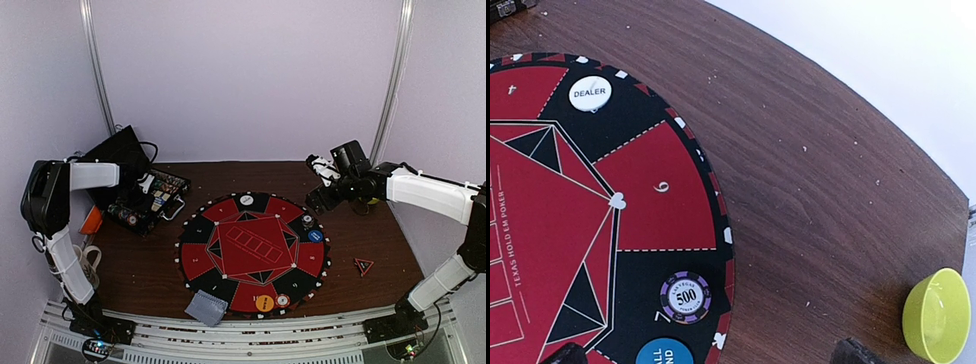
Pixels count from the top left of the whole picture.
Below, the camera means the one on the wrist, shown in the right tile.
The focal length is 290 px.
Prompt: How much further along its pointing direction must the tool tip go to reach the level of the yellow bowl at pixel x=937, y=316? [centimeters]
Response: 13.5

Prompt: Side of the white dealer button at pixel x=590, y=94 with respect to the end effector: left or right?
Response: left

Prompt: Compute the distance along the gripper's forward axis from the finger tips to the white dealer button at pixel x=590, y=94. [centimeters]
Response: 24.6

